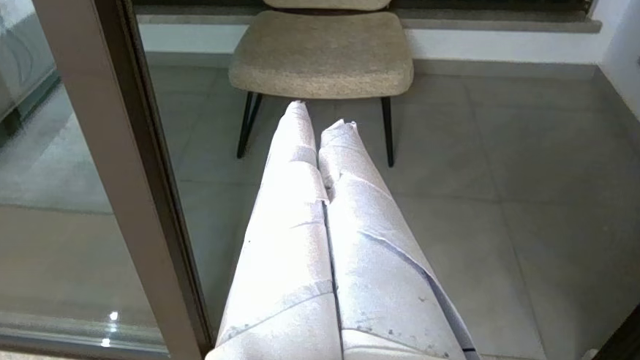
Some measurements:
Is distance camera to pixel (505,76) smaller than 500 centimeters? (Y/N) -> Y
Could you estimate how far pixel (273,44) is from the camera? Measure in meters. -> 1.663 meters
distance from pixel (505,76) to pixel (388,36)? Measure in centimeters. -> 75.3 centimeters
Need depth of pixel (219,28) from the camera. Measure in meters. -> 2.135 meters
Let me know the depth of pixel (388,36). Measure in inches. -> 66.7 inches
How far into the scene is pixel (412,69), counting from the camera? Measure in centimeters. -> 152.5 centimeters
